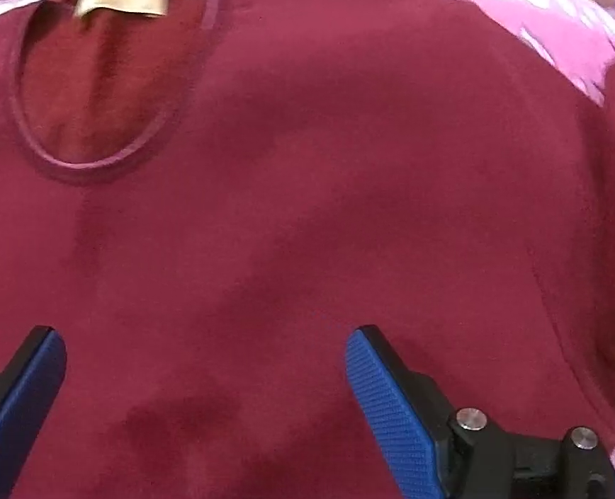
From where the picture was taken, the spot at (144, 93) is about 14.9 cm away.
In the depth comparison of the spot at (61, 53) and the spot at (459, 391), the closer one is the spot at (459, 391).
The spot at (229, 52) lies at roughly 15.0 cm from the camera.
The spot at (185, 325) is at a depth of 13.0 cm.
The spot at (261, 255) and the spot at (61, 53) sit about 13.2 cm from each other.
